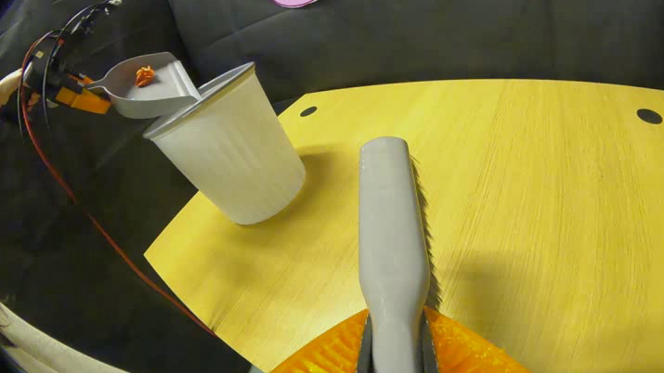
Question: In this picture, how far from the camera is the point at (510, 368)? Give it in metres. Reply in plain English.
Answer: About 0.073 meters from the camera.

Question: Estimate the distance from the camera to the point at (292, 365). Give it in metres. Reply in plain English.
Answer: It's about 0.091 meters away.

Question: What's the camera depth reading for the point at (415, 340)? Give it in metres. Reply in plain English.
Answer: About 0.099 meters.

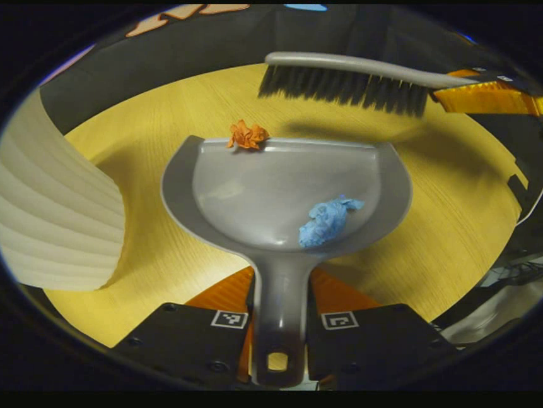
Question: In this picture, how far from the camera is the point at (315, 302)? Give it in metres. Reply in plain English.
Answer: About 0.088 meters from the camera.

Question: Estimate the distance from the camera to the point at (221, 145). Give it in metres. Reply in plain English.
Answer: It's about 0.192 meters away.

Question: What's the camera depth reading for the point at (260, 200)? Give it in metres. Reply in plain English.
Answer: About 0.169 meters.

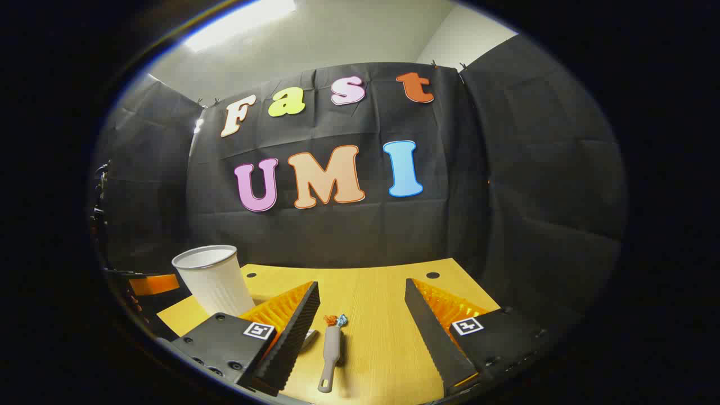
Question: In this picture, how far from the camera is the point at (312, 153)? Give it in metres. Reply in plain English.
Answer: About 0.636 meters from the camera.

Question: Estimate the distance from the camera to the point at (454, 241). Give it in metres. Reply in plain English.
Answer: It's about 0.667 meters away.

Question: What's the camera depth reading for the point at (433, 176)? Give it in metres. Reply in plain English.
Answer: About 0.617 meters.

